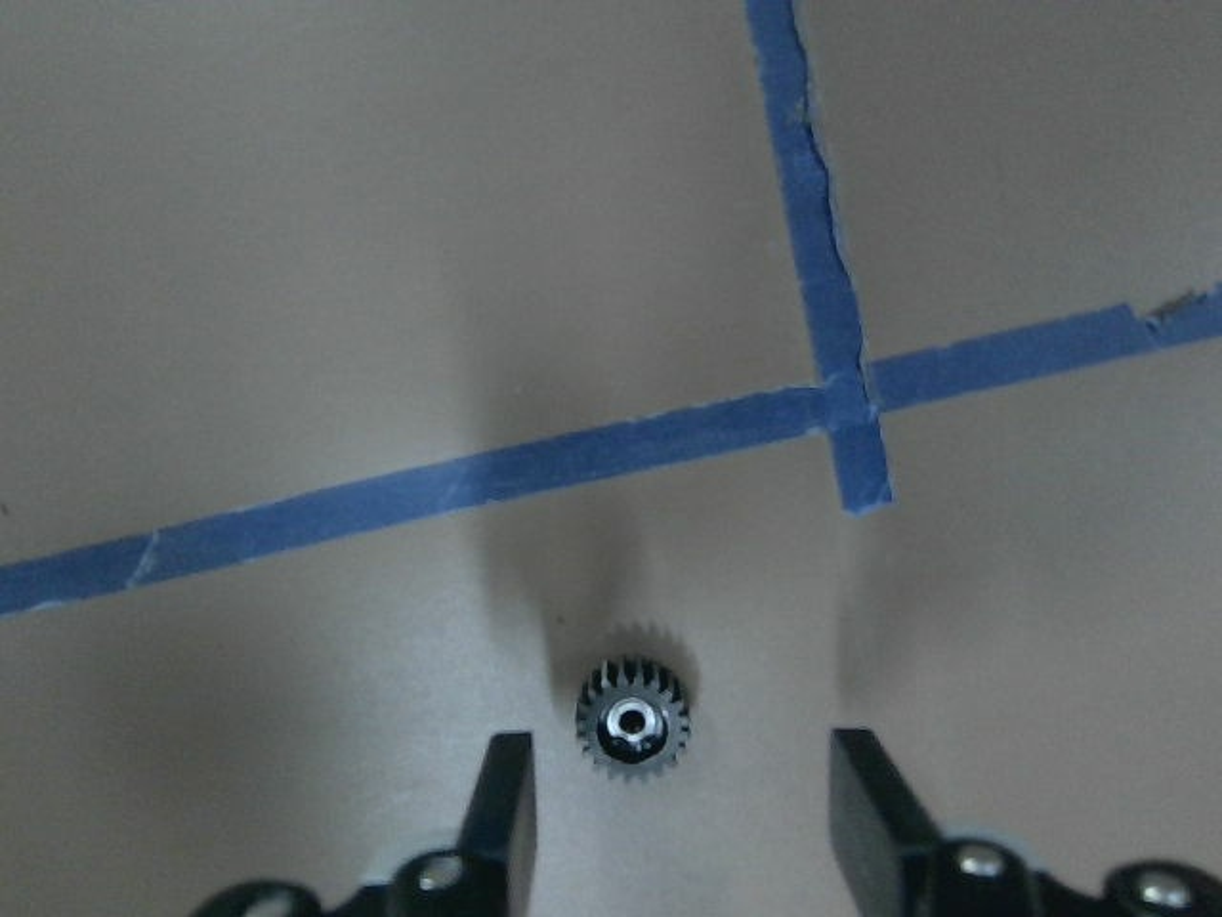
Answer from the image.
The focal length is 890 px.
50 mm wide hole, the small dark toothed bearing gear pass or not Yes.
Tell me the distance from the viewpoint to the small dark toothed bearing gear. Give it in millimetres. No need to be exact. 174
